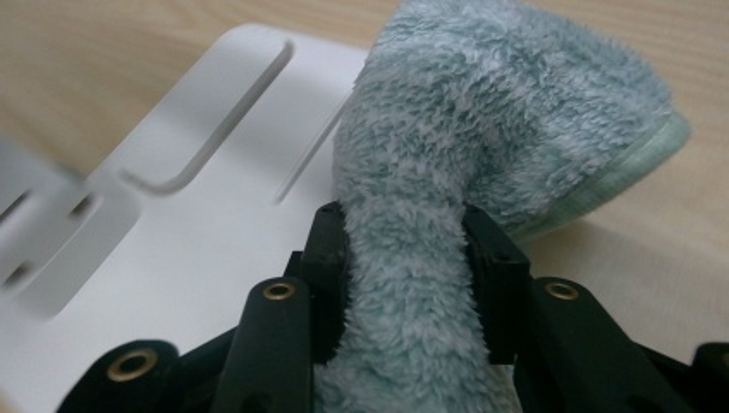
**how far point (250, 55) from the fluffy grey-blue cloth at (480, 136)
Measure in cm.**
Approximately 13.5 centimetres.

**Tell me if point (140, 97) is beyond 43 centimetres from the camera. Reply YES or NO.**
NO

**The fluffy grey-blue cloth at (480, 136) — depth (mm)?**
Somewhere near 89 millimetres.

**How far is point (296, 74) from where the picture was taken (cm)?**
Roughly 16.7 centimetres from the viewpoint.

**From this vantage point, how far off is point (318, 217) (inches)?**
3.4 inches or so.

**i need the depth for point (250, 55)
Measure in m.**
Maybe 0.179 metres.

